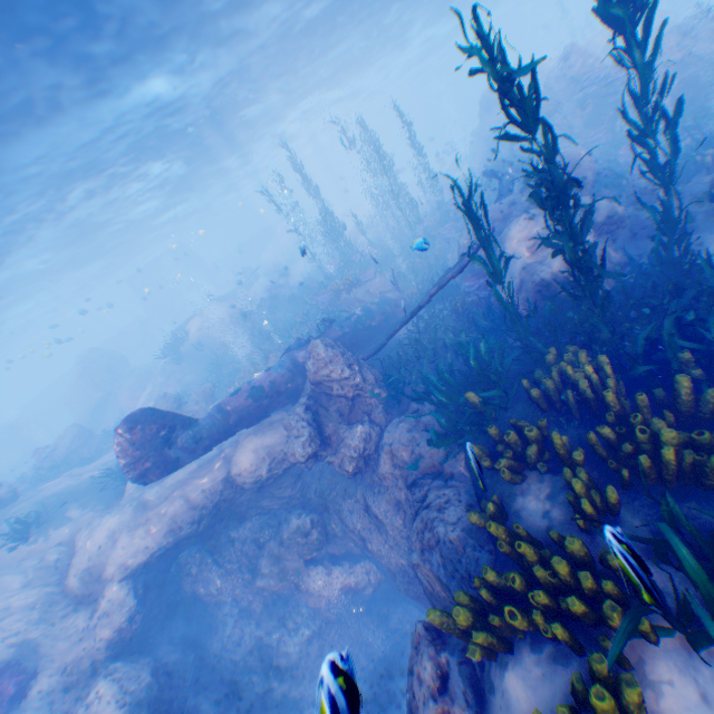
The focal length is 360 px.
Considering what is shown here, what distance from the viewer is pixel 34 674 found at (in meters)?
9.05

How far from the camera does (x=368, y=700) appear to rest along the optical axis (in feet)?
40.8

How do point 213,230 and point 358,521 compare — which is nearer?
point 358,521

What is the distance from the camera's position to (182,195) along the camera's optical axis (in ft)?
115

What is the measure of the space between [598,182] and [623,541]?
14.9 meters

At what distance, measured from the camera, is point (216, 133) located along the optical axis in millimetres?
25266

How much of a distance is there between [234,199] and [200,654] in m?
59.1

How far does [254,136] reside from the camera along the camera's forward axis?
31.9 meters

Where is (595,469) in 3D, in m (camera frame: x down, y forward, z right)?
(1.44, 4.57, 3.05)

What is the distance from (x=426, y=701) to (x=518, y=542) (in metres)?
2.47

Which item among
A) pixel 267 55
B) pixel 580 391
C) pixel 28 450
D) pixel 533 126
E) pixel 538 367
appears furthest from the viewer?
pixel 28 450

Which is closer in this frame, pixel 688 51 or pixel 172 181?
pixel 688 51

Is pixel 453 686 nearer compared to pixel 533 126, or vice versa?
pixel 453 686

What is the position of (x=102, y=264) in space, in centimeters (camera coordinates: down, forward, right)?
(-1055, 4094, -2923)

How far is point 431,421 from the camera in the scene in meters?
7.93

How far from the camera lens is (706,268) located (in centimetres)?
570

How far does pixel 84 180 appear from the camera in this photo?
19312 millimetres

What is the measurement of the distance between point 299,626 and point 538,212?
14.0 metres

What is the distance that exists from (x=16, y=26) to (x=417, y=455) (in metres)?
14.8

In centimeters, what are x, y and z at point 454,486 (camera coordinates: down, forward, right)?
(229, 630, 172)

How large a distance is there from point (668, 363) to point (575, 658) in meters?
3.98

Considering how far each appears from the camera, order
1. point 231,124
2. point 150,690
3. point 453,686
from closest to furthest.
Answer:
point 453,686 → point 150,690 → point 231,124

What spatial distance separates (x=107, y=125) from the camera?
1595cm
